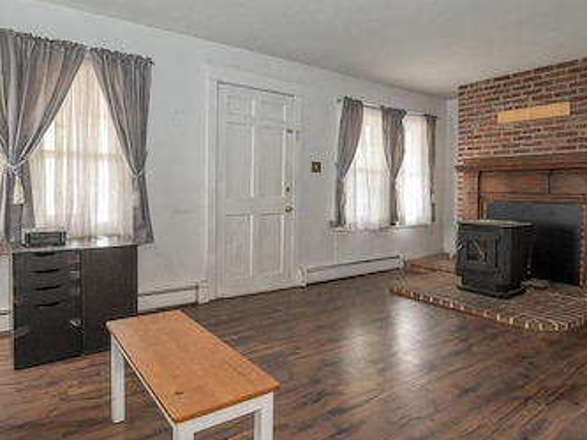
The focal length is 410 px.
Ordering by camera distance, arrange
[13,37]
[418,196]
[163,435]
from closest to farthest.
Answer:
[163,435] → [13,37] → [418,196]

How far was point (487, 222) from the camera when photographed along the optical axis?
13.7 ft

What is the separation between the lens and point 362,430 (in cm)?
193

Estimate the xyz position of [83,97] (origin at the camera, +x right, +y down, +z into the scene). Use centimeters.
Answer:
(-168, -98, 316)

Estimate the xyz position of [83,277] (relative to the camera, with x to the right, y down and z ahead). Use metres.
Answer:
(-1.40, 0.37, 2.69)

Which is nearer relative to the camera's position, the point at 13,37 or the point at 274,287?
the point at 13,37

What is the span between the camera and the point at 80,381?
2.35 meters

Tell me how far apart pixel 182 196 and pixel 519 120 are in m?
3.94

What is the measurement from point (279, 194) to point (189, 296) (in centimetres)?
141

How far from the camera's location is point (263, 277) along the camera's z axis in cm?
436

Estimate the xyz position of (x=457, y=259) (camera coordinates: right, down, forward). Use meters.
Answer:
(1.68, 0.40, 4.28)

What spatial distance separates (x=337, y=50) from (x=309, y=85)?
0.63m

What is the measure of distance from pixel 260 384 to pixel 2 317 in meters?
2.59

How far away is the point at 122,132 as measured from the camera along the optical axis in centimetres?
331

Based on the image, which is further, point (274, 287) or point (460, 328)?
point (274, 287)

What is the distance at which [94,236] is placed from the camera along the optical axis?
3246mm

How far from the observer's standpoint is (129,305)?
289 centimetres

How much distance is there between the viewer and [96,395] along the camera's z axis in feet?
7.21

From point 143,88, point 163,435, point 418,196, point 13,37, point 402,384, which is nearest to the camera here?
point 163,435

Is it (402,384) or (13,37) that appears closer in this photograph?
(402,384)

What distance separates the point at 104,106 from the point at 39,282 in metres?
1.51

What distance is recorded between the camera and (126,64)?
10.8ft

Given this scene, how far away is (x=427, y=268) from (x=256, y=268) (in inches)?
94.4
